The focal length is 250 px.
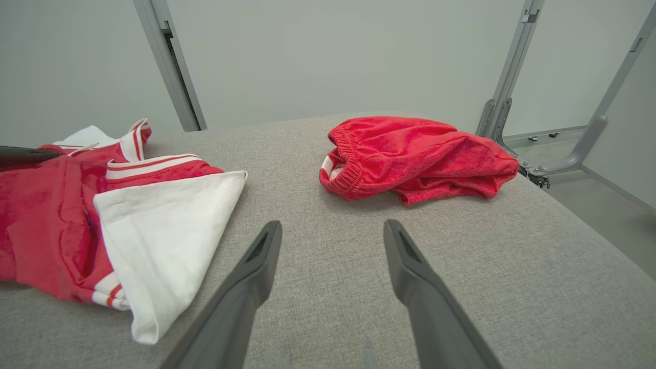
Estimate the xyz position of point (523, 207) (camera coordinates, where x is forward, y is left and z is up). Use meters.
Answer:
(0.242, -0.192, -0.022)

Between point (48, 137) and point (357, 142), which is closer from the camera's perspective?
point (357, 142)

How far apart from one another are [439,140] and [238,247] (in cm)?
20.3

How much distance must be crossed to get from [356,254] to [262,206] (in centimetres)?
9.8

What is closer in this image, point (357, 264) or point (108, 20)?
point (357, 264)

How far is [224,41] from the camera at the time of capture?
59.6cm

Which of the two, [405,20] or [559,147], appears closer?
[405,20]

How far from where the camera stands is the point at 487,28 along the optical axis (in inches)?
28.83

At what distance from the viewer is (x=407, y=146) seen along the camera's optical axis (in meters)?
0.244

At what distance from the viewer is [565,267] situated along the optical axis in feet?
0.607

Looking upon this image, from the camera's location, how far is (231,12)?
0.567 meters

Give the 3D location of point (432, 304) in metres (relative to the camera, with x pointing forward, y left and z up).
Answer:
(0.067, -0.028, -0.032)

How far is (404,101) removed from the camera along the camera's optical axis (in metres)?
0.814

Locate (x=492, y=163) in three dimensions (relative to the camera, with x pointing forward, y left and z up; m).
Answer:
(0.231, -0.153, 0.019)

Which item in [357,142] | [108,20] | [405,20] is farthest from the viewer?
[405,20]

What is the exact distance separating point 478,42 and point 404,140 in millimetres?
742

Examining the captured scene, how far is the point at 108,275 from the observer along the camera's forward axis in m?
0.144

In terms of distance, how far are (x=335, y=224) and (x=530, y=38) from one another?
992mm

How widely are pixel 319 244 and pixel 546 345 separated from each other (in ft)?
0.503

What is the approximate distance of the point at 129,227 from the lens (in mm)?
173

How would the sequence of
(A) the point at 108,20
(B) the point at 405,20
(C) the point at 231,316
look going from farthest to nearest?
1. (B) the point at 405,20
2. (A) the point at 108,20
3. (C) the point at 231,316

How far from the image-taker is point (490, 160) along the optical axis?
0.756 feet

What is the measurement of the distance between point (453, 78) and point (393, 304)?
849 mm
